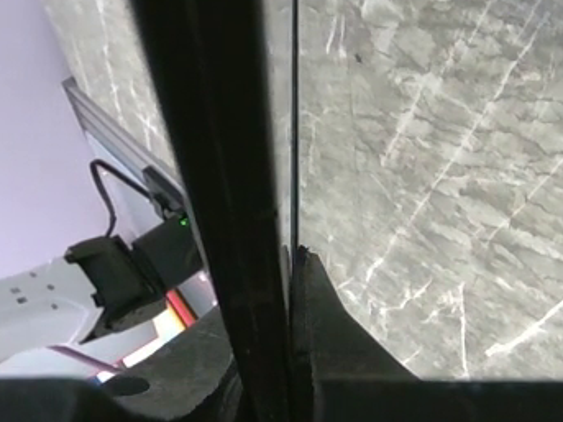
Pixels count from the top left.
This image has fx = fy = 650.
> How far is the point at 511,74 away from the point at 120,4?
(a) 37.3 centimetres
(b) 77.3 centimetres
(a)
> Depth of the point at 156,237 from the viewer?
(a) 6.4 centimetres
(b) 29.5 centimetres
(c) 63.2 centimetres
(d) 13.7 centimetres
(c)
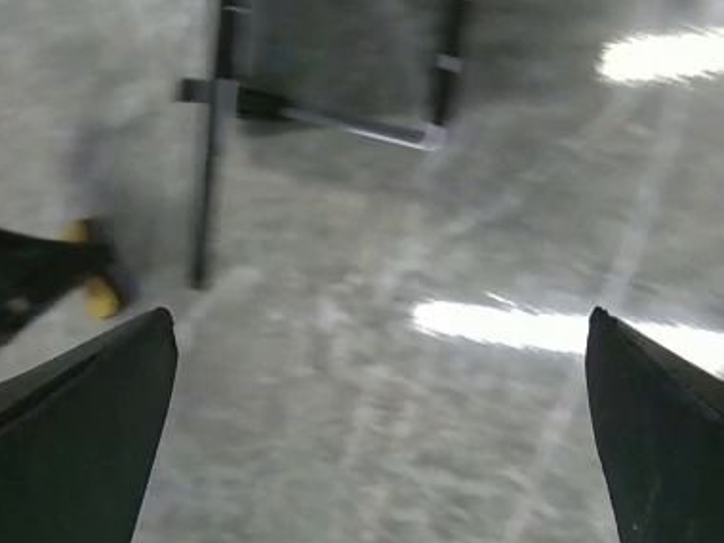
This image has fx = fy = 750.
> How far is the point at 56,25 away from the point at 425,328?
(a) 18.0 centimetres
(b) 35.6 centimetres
(b)
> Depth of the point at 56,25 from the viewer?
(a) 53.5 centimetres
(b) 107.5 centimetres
(a)
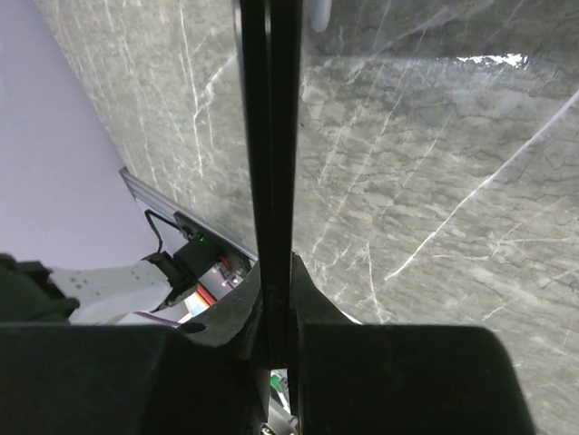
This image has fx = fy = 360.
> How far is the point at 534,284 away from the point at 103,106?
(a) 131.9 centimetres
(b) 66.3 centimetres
(b)
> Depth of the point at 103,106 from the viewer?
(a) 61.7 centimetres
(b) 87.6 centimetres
(a)
